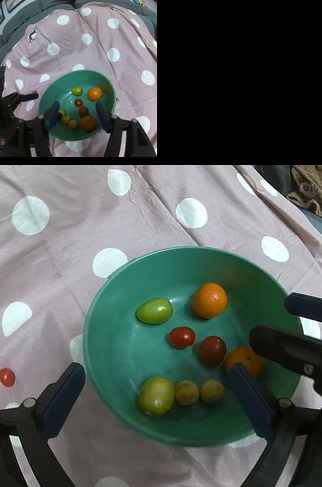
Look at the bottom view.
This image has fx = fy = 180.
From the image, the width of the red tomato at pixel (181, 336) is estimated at 3 cm.
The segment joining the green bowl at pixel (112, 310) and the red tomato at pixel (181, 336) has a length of 8 cm.
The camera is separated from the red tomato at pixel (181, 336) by 20 cm.
